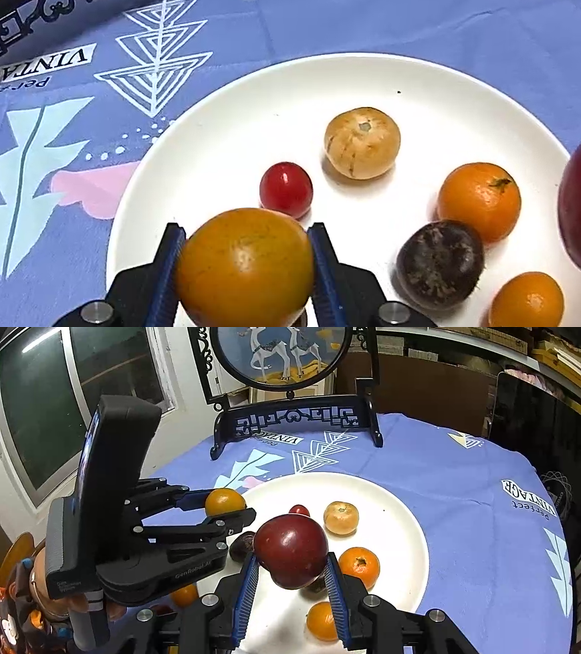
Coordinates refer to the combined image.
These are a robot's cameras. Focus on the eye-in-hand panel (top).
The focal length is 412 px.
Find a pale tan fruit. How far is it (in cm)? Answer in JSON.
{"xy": [362, 143], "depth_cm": 20.6}
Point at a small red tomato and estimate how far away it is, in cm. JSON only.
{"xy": [285, 190], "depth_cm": 20.0}
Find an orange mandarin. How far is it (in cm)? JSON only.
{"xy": [479, 201], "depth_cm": 16.6}
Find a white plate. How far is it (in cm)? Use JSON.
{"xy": [223, 123], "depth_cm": 24.6}
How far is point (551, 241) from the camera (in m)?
0.171
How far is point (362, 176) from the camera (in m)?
0.212
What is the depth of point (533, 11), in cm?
32.8
